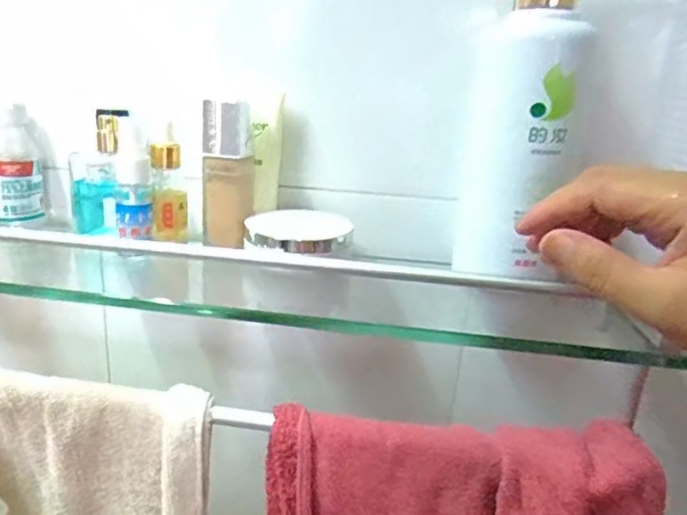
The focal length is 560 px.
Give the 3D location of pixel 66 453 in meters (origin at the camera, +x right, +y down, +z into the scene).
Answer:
(-0.184, 0.130, 0.361)

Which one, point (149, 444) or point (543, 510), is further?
point (149, 444)

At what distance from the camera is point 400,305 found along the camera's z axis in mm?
448

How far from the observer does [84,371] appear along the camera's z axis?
0.494 m

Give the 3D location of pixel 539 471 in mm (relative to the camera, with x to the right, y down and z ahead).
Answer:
(108, 118, 319)

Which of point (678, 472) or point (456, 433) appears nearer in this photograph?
point (456, 433)

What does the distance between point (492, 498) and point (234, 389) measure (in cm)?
23.5

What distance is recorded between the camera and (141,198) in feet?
1.222

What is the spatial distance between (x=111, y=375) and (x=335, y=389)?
0.663ft

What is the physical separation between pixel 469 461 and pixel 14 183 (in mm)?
374

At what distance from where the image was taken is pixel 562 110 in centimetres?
33.7

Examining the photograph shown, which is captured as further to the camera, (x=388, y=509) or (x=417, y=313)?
(x=417, y=313)

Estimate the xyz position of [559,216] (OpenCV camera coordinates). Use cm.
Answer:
(10.5, -2.0, 28.1)

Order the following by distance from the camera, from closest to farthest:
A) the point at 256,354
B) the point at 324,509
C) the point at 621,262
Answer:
the point at 621,262 < the point at 324,509 < the point at 256,354

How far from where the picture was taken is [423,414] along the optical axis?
1.496ft

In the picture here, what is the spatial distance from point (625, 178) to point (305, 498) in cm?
25.1

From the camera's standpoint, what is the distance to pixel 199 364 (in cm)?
47.9

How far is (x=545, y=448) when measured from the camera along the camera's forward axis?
322 mm

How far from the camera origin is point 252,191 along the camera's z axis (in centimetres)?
39.6

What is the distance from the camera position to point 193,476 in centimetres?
34.7

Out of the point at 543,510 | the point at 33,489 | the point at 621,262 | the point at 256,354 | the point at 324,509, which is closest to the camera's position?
the point at 621,262

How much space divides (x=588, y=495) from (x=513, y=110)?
22.4cm

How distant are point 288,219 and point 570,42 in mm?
199
